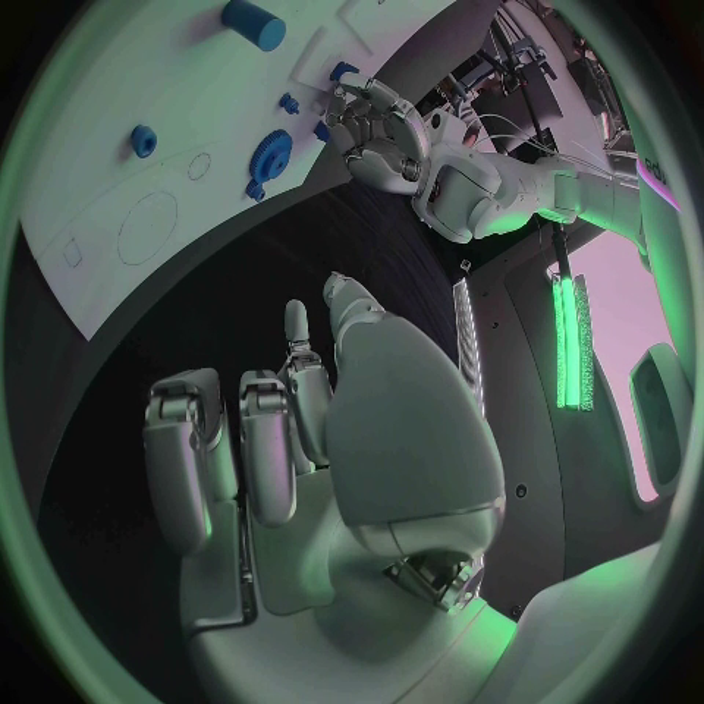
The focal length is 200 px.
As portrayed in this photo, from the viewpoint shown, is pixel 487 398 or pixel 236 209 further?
pixel 487 398

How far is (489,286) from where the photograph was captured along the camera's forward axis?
1.98m

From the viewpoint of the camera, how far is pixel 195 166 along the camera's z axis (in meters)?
0.11

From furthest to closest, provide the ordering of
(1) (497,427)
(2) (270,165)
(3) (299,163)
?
(1) (497,427), (3) (299,163), (2) (270,165)

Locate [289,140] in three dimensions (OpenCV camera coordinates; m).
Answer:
(-0.068, -0.201, 0.176)

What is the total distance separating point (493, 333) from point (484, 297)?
541 mm

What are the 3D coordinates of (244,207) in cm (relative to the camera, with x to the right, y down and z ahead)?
(-14.6, -16.4, 22.8)

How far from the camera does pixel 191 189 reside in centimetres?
12.4

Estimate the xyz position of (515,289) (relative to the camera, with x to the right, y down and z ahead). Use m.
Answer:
(1.812, -0.539, 1.631)

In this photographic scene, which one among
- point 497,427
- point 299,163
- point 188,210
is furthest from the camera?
point 497,427

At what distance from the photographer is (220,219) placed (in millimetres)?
200

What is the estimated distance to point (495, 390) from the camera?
1.32 metres

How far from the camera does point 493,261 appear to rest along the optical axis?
2129 mm

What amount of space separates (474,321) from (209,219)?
2328 mm

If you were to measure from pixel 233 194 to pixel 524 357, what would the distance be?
1925mm

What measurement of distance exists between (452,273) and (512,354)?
4.617ft

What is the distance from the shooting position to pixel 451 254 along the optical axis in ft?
7.74

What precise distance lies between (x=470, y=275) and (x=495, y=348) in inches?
49.15

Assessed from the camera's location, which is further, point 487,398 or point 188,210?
point 487,398

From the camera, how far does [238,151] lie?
142 millimetres

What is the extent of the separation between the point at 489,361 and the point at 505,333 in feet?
0.96

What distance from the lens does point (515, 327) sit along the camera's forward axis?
56.63 inches
